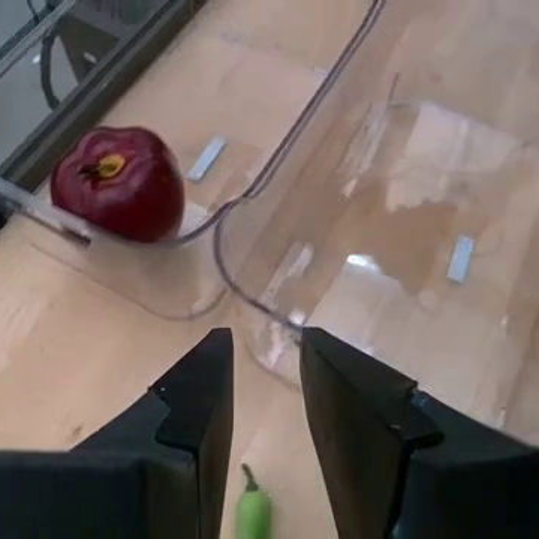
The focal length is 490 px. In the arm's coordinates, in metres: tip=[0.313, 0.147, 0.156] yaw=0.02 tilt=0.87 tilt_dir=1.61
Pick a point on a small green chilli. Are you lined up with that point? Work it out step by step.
Small green chilli: pixel (252, 511)
Going straight down, the gripper lands at: (251, 469)
Error right in the picture ≈ 0.000 m
Error up in the picture ≈ -0.020 m
Picture right, in the arm's axes = (cos(yaw), sin(yaw)) = (cos(0.02), sin(0.02)) = (1.000, 0.020)
Picture up, in the arm's axes = (-sin(yaw), cos(yaw)) = (-0.020, 1.000)
Move = error right × picture right + error up × picture up = 0.000 × (1.000, 0.020) + (-0.020) × (-0.020, 1.000) = (0.000, -0.020) m
Target = tip + move = (0.313, 0.147) + (0.000, -0.020) = (0.313, 0.127) m
Length of the move = √(0.000² + (-0.020)²) = 0.02000 m
Lined up (within 0.02 m)? 0.02000 ≥ 0.02, so no
